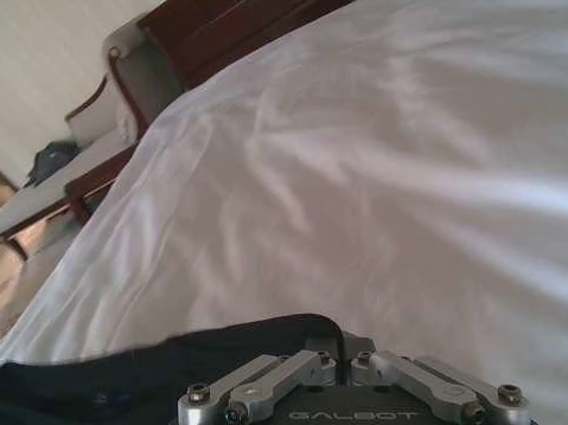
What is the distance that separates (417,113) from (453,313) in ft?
0.919

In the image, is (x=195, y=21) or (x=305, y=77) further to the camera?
(x=195, y=21)

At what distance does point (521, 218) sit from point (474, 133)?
0.116 meters

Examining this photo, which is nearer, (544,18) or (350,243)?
(350,243)

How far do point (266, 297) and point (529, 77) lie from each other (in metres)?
0.346

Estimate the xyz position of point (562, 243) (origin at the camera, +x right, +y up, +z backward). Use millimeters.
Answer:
(193, -21, -308)

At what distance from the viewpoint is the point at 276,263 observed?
48.4 centimetres

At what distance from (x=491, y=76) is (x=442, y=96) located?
2.15 inches

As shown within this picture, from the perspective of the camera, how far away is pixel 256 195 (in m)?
0.644

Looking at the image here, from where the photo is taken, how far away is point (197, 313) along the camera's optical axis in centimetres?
50.1

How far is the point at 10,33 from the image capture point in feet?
11.282

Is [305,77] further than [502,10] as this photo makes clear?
Yes

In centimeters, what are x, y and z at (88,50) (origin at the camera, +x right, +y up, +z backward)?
(-138.0, 114.9, -344.4)

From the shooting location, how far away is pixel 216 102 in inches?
45.91

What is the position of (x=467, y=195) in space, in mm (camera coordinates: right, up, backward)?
(159, 14, -395)

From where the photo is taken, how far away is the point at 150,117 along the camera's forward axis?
9.648 ft

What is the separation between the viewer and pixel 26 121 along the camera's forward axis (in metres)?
3.824

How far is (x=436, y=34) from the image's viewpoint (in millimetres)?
697

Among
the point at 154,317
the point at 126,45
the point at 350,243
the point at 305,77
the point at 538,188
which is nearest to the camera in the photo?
the point at 538,188

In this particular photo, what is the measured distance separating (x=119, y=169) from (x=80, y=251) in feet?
2.394

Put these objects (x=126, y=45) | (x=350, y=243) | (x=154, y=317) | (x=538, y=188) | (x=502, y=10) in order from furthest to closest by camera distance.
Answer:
(x=126, y=45) > (x=502, y=10) > (x=154, y=317) > (x=350, y=243) > (x=538, y=188)

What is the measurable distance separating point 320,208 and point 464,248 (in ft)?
0.623

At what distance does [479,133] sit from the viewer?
0.425 m
